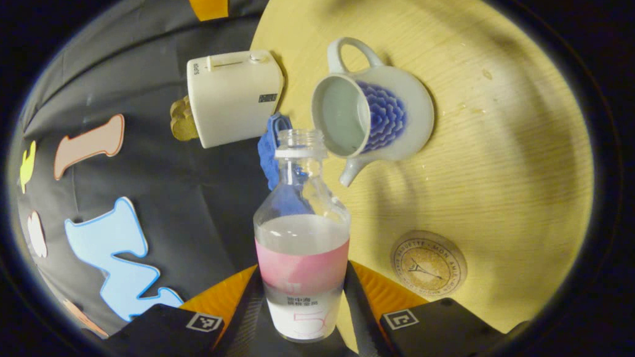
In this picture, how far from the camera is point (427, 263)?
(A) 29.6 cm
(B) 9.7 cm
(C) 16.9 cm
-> C
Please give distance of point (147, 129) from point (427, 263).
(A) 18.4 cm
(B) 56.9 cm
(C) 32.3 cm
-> B
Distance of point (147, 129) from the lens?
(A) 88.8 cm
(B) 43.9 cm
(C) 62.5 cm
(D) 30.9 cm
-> D
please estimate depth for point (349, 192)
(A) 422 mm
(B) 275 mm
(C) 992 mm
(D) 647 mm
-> B
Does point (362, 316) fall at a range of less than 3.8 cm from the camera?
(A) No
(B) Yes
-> A
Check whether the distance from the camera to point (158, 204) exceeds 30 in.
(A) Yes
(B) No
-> B
